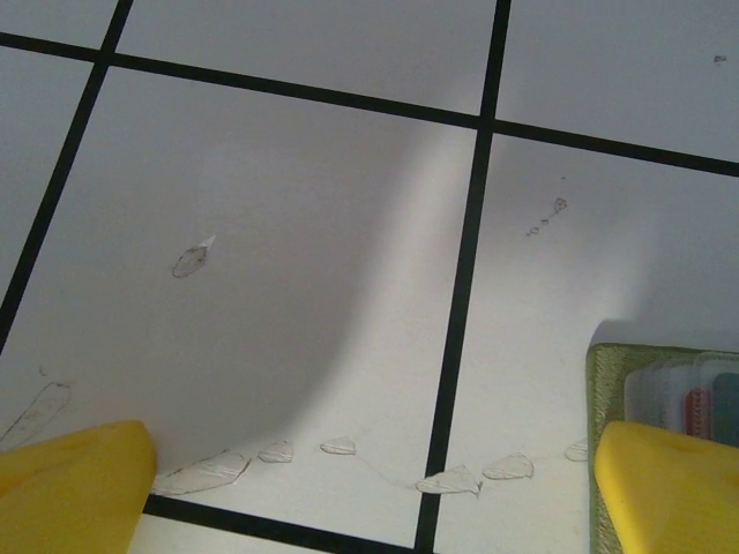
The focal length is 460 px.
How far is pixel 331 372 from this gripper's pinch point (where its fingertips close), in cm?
1.8

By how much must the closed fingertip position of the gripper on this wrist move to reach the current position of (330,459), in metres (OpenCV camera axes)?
(-0.009, 0.004, 0.002)

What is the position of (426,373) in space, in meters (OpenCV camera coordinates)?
(0.013, 0.021, 0.100)

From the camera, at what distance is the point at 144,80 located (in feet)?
0.380

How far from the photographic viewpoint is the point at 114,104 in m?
0.114

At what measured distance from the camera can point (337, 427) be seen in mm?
97

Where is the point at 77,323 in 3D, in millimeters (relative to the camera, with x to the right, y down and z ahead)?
(-65, 10, 101)

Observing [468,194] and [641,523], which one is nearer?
[641,523]

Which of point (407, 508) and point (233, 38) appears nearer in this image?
point (407, 508)

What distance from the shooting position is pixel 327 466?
95 mm

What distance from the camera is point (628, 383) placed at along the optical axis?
0.099 m

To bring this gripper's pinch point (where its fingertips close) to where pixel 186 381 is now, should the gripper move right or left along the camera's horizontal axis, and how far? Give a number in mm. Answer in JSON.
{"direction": "left", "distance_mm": 41}

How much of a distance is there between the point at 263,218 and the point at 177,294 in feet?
0.086

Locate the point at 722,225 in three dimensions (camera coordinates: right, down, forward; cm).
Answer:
(8.5, -1.3, 10.9)

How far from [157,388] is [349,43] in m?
0.097

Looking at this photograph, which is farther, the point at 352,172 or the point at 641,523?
the point at 352,172

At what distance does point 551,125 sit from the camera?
114mm

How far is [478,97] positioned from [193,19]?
0.256 feet

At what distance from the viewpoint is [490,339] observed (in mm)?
102

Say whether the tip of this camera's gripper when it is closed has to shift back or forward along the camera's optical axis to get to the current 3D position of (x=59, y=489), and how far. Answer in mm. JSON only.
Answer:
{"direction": "back", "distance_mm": 26}

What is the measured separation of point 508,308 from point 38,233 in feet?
0.363

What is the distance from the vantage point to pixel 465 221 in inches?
4.26

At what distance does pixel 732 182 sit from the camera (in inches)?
4.38

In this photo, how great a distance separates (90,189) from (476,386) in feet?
0.332

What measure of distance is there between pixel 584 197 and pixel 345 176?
5.8cm
